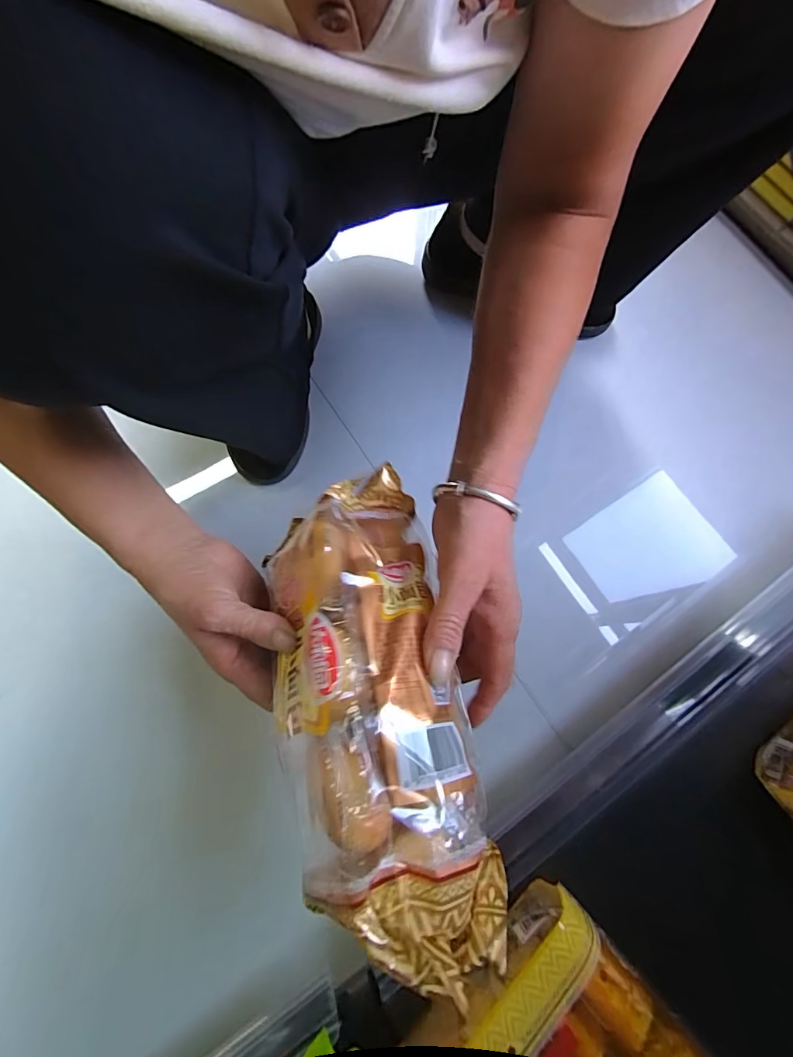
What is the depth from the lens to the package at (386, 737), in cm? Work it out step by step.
Edges: (335, 483), (463, 1011)
Physical size across the line of sight ≈ 32.3 cm
Size in pixels = sqrt((463 - 335)^2 + (1011 - 483)^2) = 543 px
Focal length ≈ 440 px
Depth = focal length * physical size / size in pixels = 440 * 32.3 / 543 = 26.2 cm
